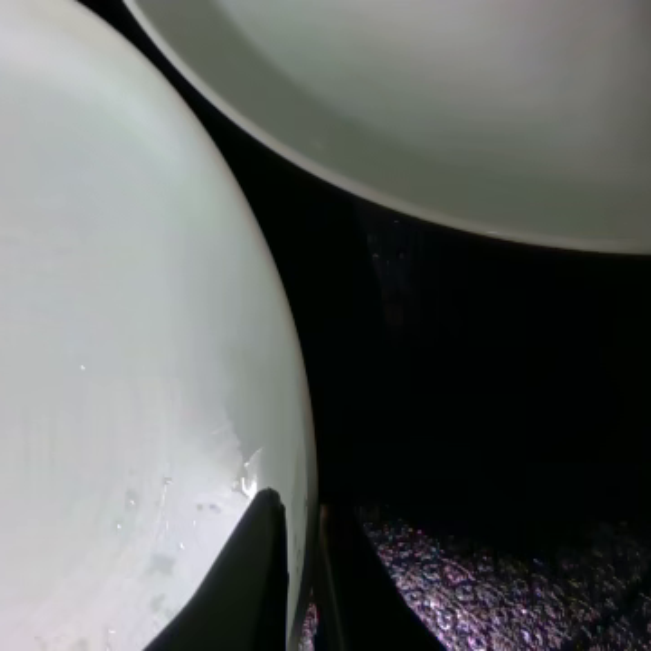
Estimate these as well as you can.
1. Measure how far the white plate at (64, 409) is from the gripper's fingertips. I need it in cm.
5.7 centimetres
